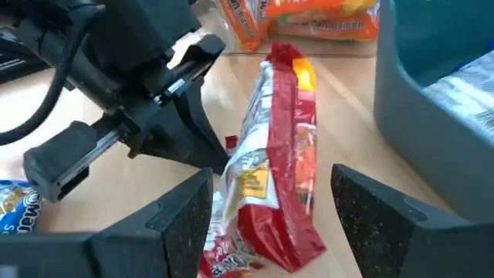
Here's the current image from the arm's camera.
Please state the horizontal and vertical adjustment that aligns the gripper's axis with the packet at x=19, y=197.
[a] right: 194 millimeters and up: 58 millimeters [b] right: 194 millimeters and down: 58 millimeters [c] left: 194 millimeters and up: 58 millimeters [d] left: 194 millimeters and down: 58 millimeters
d
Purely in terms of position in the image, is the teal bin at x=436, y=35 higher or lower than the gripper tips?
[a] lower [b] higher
b
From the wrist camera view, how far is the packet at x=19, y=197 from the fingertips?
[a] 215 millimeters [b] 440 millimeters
a
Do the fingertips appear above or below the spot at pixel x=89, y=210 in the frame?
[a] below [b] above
b
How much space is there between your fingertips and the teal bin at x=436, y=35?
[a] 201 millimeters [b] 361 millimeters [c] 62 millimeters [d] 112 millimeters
a
